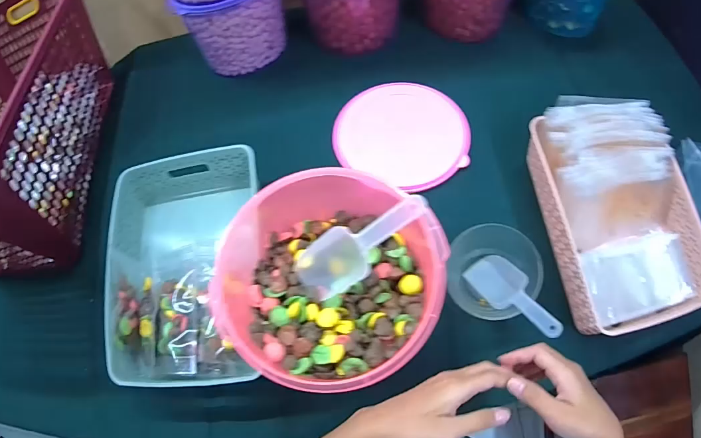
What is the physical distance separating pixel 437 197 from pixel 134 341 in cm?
47.5

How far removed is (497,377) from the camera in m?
0.306

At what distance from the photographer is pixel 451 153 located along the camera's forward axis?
57.8 cm

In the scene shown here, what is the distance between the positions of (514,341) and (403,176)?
27.3 centimetres

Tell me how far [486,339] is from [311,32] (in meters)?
0.593

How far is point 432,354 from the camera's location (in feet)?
1.581

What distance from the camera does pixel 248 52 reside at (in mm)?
660

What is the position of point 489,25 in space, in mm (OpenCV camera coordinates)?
(252, -358, 662)

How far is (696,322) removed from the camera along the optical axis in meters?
0.420

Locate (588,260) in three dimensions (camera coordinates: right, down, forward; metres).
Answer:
(0.295, 0.055, 0.446)

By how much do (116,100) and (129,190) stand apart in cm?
30.9

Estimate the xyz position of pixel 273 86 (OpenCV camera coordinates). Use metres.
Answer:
(-0.150, -0.249, 0.737)

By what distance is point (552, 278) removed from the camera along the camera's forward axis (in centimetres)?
48.8

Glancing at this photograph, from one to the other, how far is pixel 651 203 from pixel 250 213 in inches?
22.08

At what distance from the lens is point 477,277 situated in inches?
19.80

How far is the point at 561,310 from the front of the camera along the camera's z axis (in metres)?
0.464

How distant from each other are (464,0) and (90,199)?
0.755 m

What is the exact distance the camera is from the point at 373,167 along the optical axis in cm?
57.5
